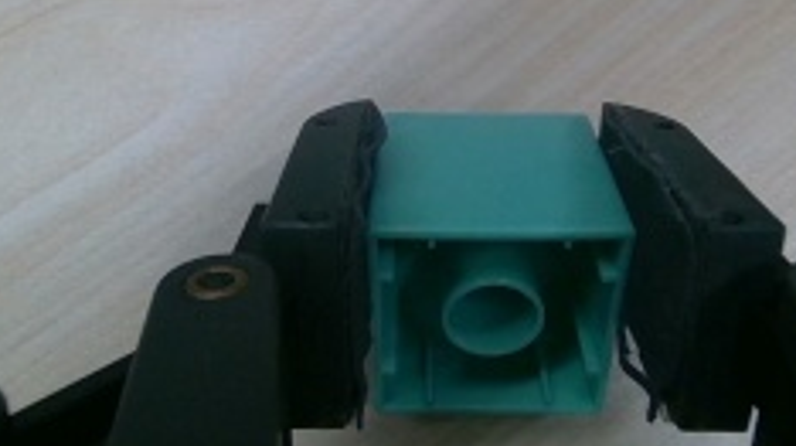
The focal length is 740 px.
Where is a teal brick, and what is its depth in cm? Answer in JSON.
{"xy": [494, 270], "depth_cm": 7.9}
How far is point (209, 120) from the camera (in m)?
0.124
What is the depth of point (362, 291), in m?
0.078
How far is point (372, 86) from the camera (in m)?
0.126
